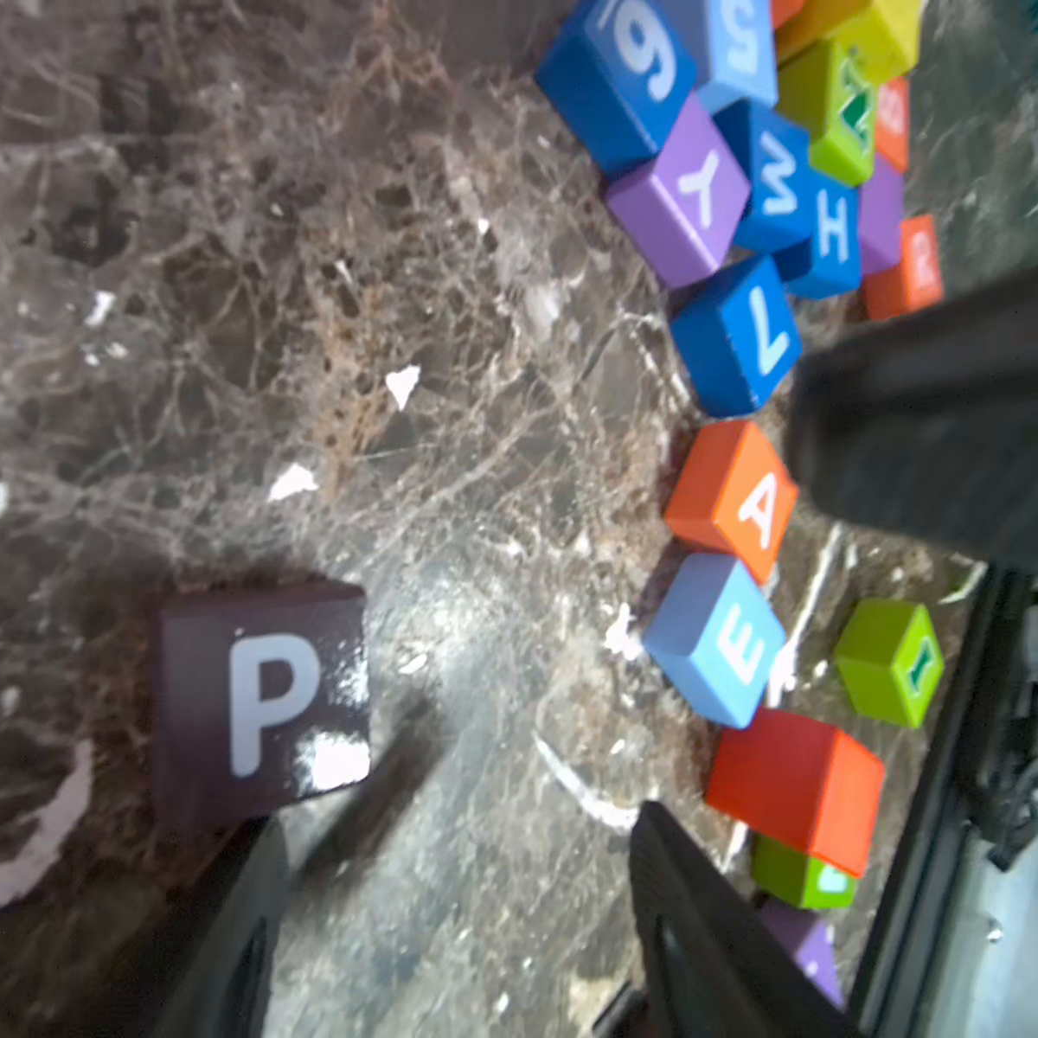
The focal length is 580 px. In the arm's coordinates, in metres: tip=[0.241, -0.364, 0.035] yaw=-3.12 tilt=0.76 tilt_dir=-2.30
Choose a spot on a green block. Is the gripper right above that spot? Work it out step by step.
Green block: at (888, 657)
Going straight down, the gripper lands at: (404, 794)
Error right in the picture ≈ 0.167 m
Error up in the picture ≈ 0.009 m
Picture right, in the arm's axes = (cos(yaw), sin(yaw)) = (cos(-3.12), sin(-3.12)) = (-1.000, -0.022)
Picture up, in the arm's axes = (-sin(yaw), cos(yaw)) = (0.022, -1.000)
Move = error right × picture right + error up × picture up = 0.167 × (-1.000, -0.022) + 0.009 × (0.022, -1.000) = (-0.167, -0.013) m
New position = tip + move = (0.241, -0.364) + (-0.167, -0.013) = (0.074, -0.377) m
Length of the move = √((-0.167)² + (-0.013)²) = 0.168 m
Lined up (within 0.02 m)? 0.168 ≥ 0.02, so no
